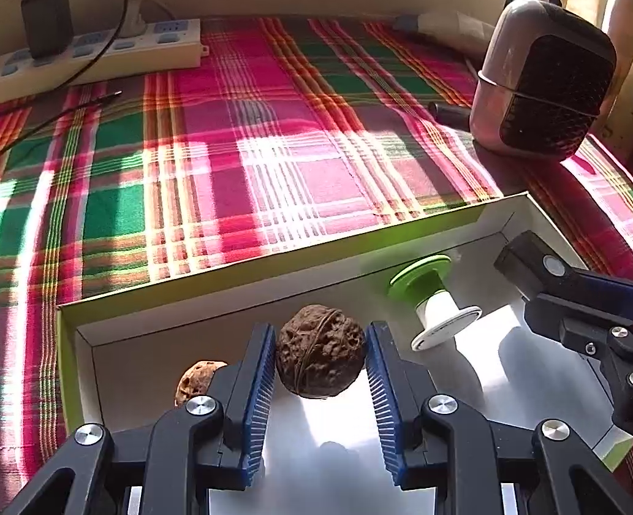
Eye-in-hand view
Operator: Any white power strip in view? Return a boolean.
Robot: True
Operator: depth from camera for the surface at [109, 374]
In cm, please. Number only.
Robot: 13.6
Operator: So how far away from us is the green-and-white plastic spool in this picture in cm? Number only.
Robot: 15.0
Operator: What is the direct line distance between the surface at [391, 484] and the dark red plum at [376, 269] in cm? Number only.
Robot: Dark red plum not visible
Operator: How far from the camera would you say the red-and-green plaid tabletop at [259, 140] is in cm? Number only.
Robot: 24.2
